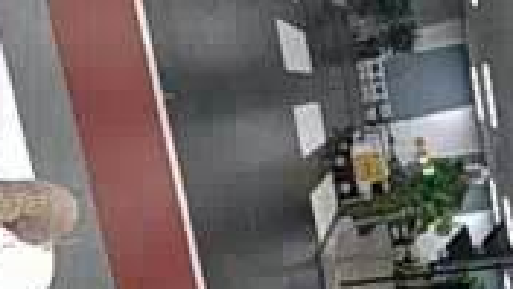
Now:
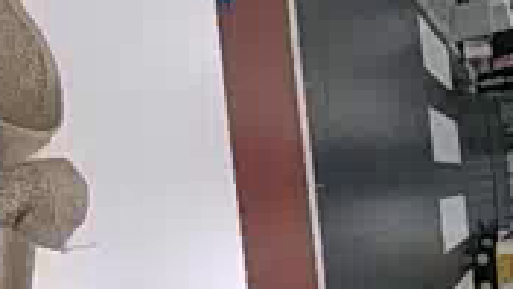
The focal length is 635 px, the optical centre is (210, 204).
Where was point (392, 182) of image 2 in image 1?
[243, 93]
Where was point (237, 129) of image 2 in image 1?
[75, 45]
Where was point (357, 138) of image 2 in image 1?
[203, 51]
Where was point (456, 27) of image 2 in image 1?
out of view
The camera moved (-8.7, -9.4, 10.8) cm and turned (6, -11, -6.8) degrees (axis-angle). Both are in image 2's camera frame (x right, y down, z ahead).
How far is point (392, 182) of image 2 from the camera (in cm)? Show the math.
Match in image 1: (243, 93)
Lens distortion: small
Without the rotation = (243, 93) rotated by (-6, 11, 6.8) degrees = (376, 170)
Shift in x = 376 - 392 = -16 px
Pixels from centre = 376 - 210 = 166 px
Depth = (focal length * move right - pixels from centre * move ahead) / shift = (635 * (-8.7) - 166 * 10.8) / (-16) = (-5524.5 - 1792.8) / (-16) = -7317.3 / (-16) = 457.3 cm
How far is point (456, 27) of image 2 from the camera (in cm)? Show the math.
Match in image 1: out of view, so can't triangulate
Estimated depth: about 786.5 cm
